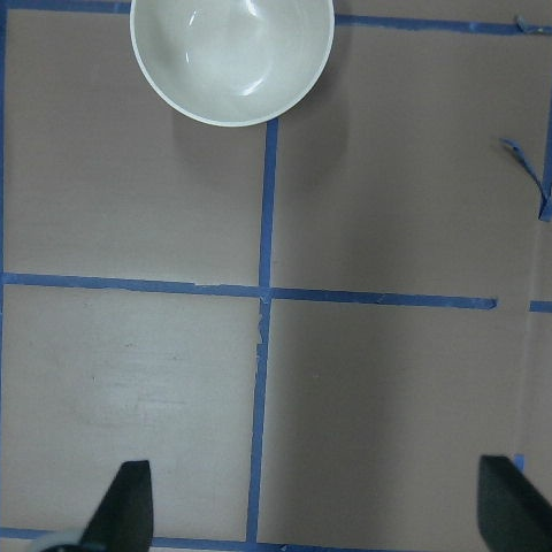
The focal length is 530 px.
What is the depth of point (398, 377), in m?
0.49
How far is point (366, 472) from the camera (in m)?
0.49
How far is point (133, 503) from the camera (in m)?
0.13
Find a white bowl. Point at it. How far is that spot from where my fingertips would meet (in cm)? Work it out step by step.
Where the fingertips would meet: at (311, 469), depth: about 16.0 cm
White bowl: at (231, 52), depth: about 45.3 cm
Ahead = object depth - fingertip depth = 45.3 - 16.0 = 29.3 cm
Right of the fingertips: about -4.5 cm
Down from the fingertips: about -24.9 cm
Distance = sqrt(ahead^2 + right^2 + down^2) = sqrt(29.3^2 + (-4.5)^2 + (-24.9)^2) = 38.7 cm
